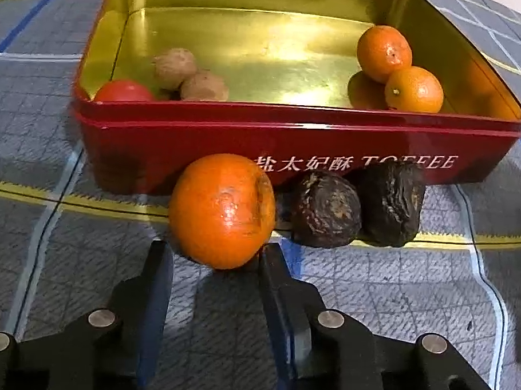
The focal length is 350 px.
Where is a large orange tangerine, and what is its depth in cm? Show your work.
Location: (222, 211)
Edge pixels: (222, 154), (222, 270)
Size in pixels = 270 - 154 = 116 px
Real size ≈ 4.1 cm
Distance from the camera = focal length × real size / size in pixels = 350 × 4.1 / 116 = 12.4 cm
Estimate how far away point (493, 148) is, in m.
0.147
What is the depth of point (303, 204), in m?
0.128
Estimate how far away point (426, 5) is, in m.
0.224
